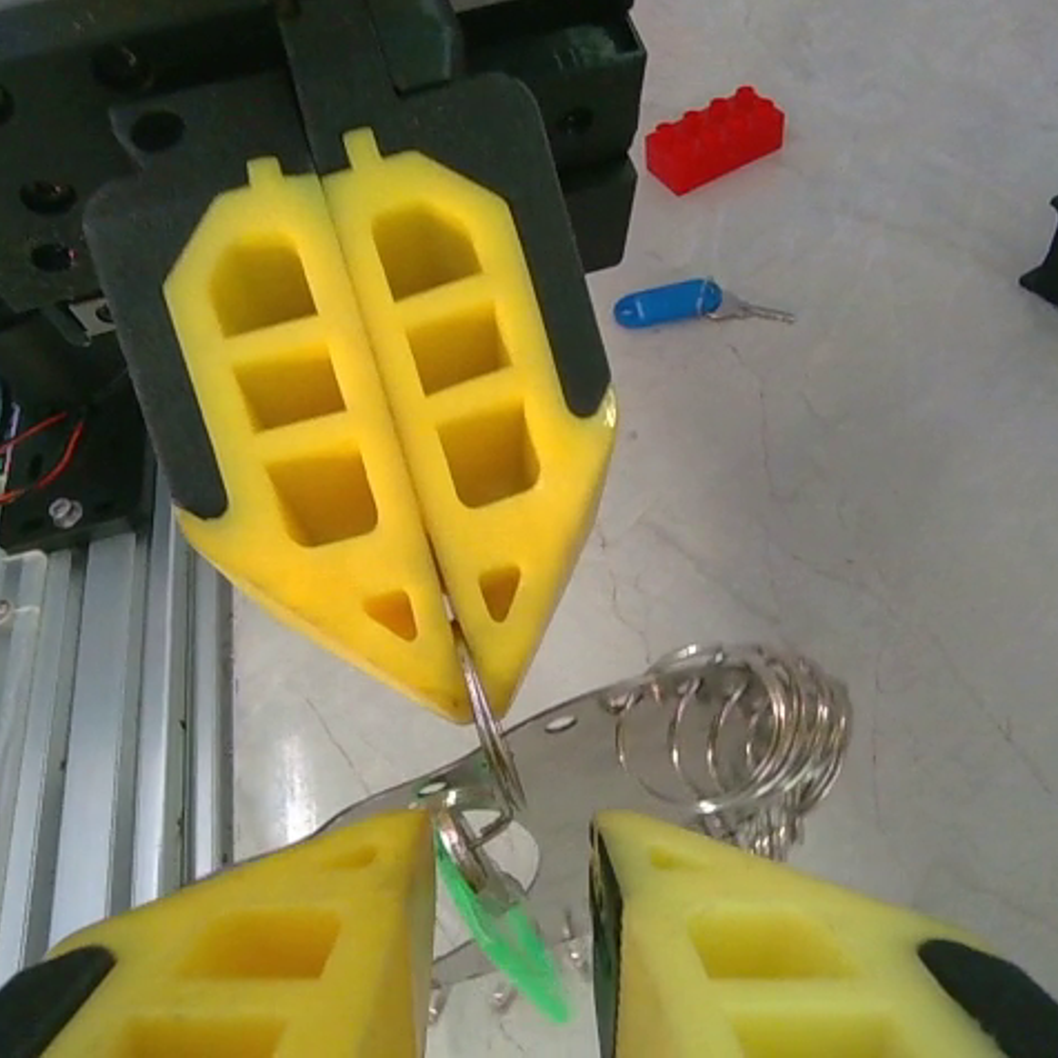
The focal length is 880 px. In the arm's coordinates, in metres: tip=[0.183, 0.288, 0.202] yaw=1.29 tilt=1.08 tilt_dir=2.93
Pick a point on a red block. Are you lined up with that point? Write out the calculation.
Red block: pixel (739, 130)
Where the gripper would land if lowered vertically: (599, 1032)
Offset right in the picture ≈ 0.097 m
Offset up in the picture ≈ 0.390 m
Picture right, in the arm's axes = (cos(yaw), sin(yaw)) = (cos(1.29), sin(1.29)) = (0.277, 0.961)
Picture up, in the arm's axes = (-sin(yaw), cos(yaw)) = (-0.961, 0.277)
Move = offset right × picture right + offset up × picture up = 0.097 × (0.277, 0.961) + 0.390 × (-0.961, 0.277) = (-0.348, 0.201) m
Target = tip + move = (0.183, 0.288) + (-0.348, 0.201) = (-0.165, 0.489) m
Distance to move = √((-0.348)² + 0.201²) = 0.402 m
Lined up (within 0.02 m)? 0.402 ≥ 0.02, so no
